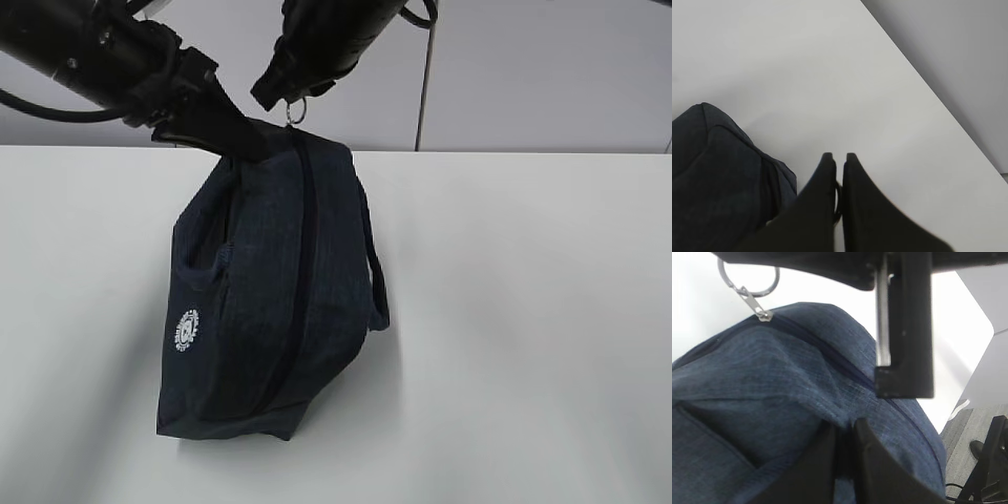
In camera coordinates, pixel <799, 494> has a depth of 0.065 m.
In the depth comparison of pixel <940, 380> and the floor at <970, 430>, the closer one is pixel <940, 380>.
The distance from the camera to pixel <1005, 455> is 0.509 m.
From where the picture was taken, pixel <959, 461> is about 1.591 m away.
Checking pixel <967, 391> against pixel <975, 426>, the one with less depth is pixel <967, 391>.
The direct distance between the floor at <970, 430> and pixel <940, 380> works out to 1.415 m.
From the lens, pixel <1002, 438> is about 0.523 m away.
